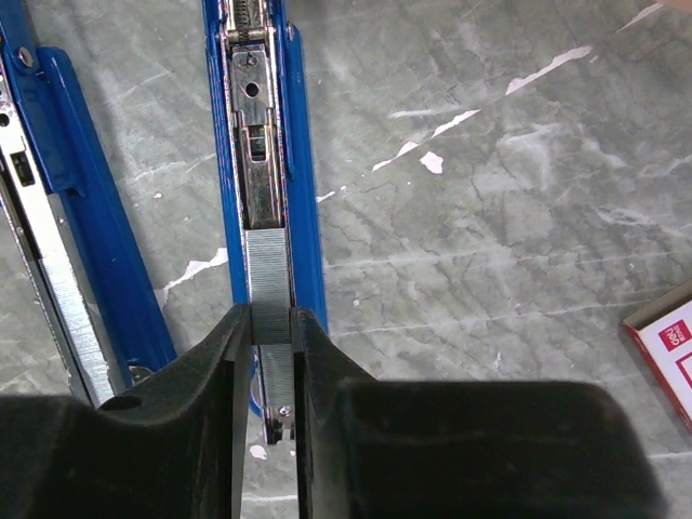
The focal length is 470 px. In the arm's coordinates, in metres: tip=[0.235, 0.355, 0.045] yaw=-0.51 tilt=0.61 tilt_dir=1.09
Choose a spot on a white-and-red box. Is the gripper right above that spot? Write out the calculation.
White-and-red box: at (686, 327)
Where the gripper would land: (274, 314)
Offset right in the picture ≈ 0.153 m
Offset up in the picture ≈ -0.014 m
Picture right, in the arm's axes = (cos(yaw), sin(yaw)) = (cos(-0.51), sin(-0.51)) = (0.873, -0.488)
Picture up, in the arm's axes = (-sin(yaw), cos(yaw)) = (0.488, 0.873)
Move = offset right · picture right + offset up · picture up = 0.153 · (0.873, -0.488) + (-0.014) · (0.488, 0.873) = (0.127, -0.087) m
New position = tip + move = (0.235, 0.355) + (0.127, -0.087) = (0.362, 0.268) m
Length of the move = √(0.127² + (-0.087)²) = 0.154 m
Lined up (within 0.02 m)? 0.154 ≥ 0.02, so no
